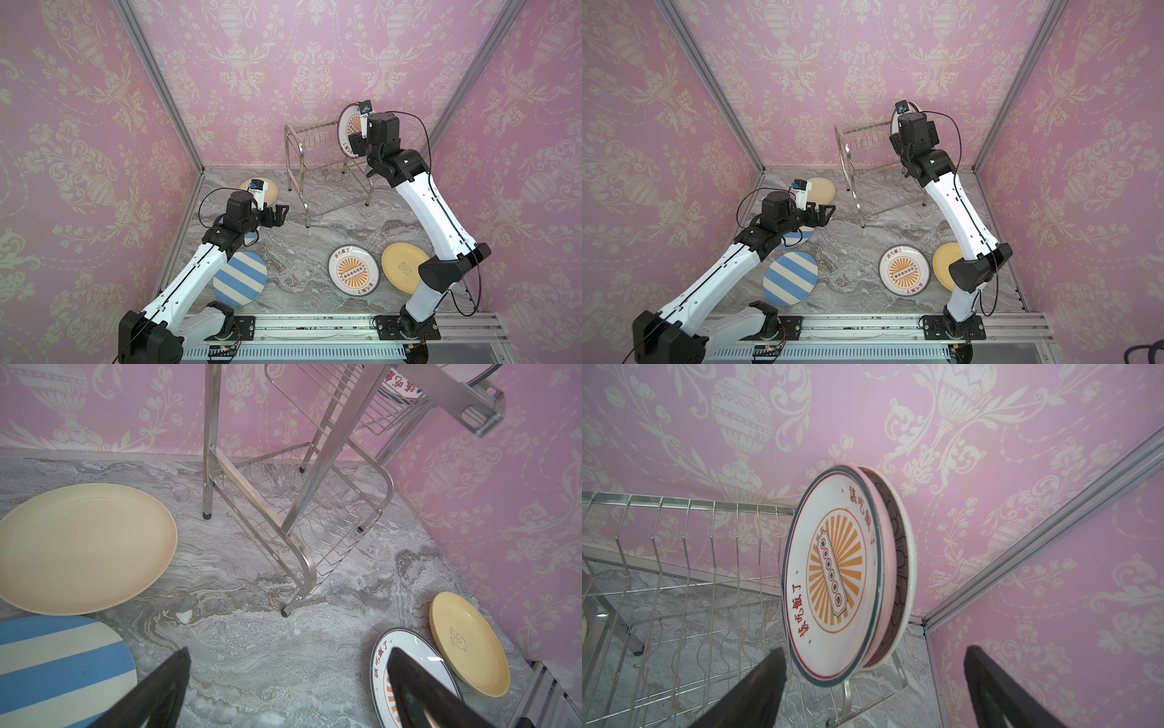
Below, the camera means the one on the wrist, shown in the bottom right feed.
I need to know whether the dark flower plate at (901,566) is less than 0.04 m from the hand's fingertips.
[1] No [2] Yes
[1]
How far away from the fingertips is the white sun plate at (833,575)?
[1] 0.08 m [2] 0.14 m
[2]
